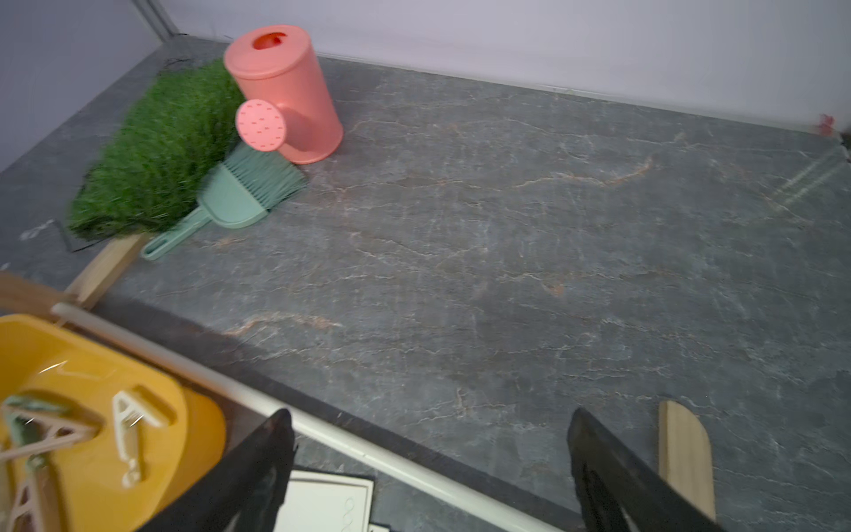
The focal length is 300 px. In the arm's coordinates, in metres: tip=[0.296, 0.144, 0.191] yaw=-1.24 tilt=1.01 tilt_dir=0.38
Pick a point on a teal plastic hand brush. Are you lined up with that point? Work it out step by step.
Teal plastic hand brush: at (255, 180)
Going straight down, the gripper lands at: (443, 444)
Error right in the picture: about -0.240 m
Error up in the picture: about 0.275 m
Picture right, in the arm's axes = (cos(yaw), sin(yaw)) = (cos(-1.24), sin(-1.24)) = (0.325, -0.946)
Picture up, in the arm's axes = (-sin(yaw), cos(yaw)) = (0.946, 0.325)
Move = error right * picture right + error up * picture up = -0.240 * (0.325, -0.946) + 0.275 * (0.946, 0.325) = (0.182, 0.316) m
New position = tip + move = (0.296, 0.144) + (0.182, 0.316) = (0.478, 0.460) m
Length of the move = sqrt(0.182^2 + 0.316^2) = 0.365 m
Lined up (within 0.02 m)? 0.365 >= 0.02, so no
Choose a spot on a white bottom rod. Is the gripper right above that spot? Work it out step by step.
White bottom rod: at (494, 512)
Going straight down, the gripper lands at: (443, 444)
Error right in the picture: about 0.036 m
Error up in the picture: about -0.039 m
Picture right, in the arm's axes = (cos(yaw), sin(yaw)) = (cos(-1.24), sin(-1.24)) = (0.325, -0.946)
Picture up, in the arm's axes = (-sin(yaw), cos(yaw)) = (0.946, 0.325)
Move = error right * picture right + error up * picture up = 0.036 * (0.325, -0.946) + (-0.039) * (0.946, 0.325) = (-0.025, -0.047) m
New position = tip + move = (0.296, 0.144) + (-0.025, -0.047) = (0.271, 0.097) m
Length of the move = sqrt((-0.025)^2 + (-0.047)^2) = 0.053 m
Lined up (within 0.02 m)? 0.053 >= 0.02, so no
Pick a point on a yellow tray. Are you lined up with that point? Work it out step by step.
Yellow tray: at (184, 449)
Going straight down, the gripper lands at: (443, 444)
Error right in the picture: about -0.171 m
Error up in the picture: about -0.007 m
Picture right, in the arm's axes = (cos(yaw), sin(yaw)) = (cos(-1.24), sin(-1.24)) = (0.325, -0.946)
Picture up, in the arm's axes = (-sin(yaw), cos(yaw)) = (0.946, 0.325)
Move = error right * picture right + error up * picture up = -0.171 * (0.325, -0.946) + (-0.007) * (0.946, 0.325) = (-0.062, 0.159) m
New position = tip + move = (0.296, 0.144) + (-0.062, 0.159) = (0.234, 0.303) m
Length of the move = sqrt((-0.062)^2 + 0.159^2) = 0.171 m
Lined up (within 0.02 m)? 0.171 >= 0.02, so no
